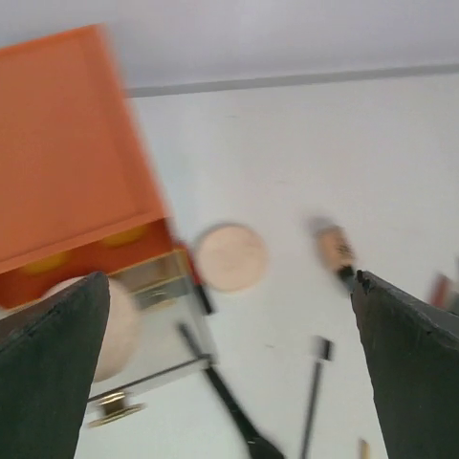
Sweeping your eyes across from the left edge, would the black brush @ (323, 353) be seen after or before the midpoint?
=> After
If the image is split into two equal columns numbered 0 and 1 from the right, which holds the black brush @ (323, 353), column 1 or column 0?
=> Column 0
